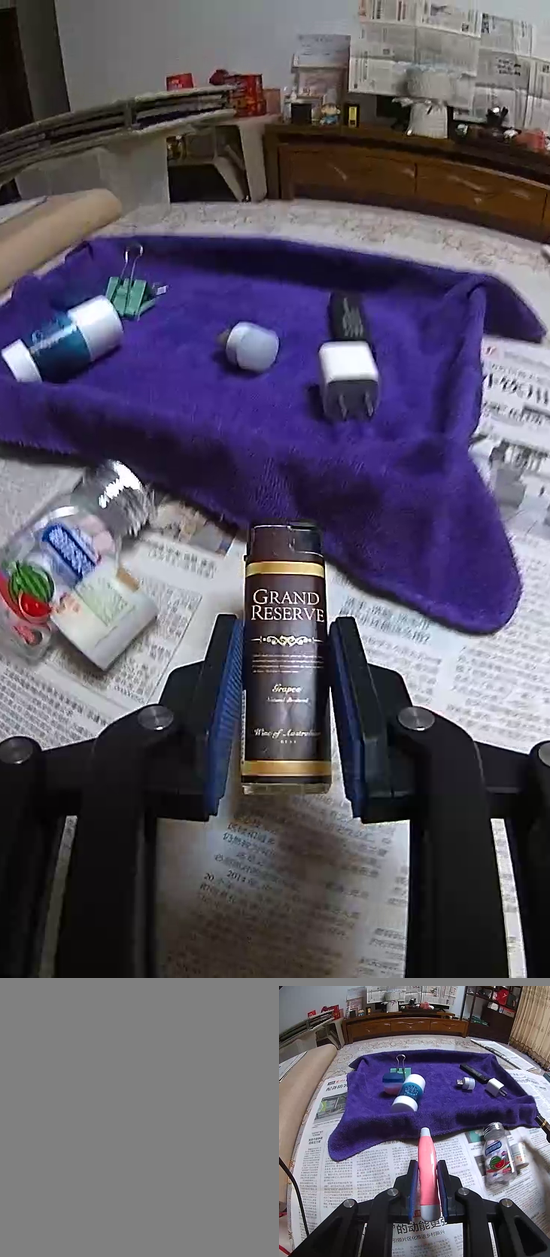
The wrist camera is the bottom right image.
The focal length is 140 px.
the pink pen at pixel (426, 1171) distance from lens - 11 centimeters
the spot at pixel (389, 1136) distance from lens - 19 centimeters
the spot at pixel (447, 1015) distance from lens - 163 centimeters
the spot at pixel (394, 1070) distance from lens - 27 centimeters
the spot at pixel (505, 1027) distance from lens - 185 centimeters
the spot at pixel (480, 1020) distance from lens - 178 centimeters
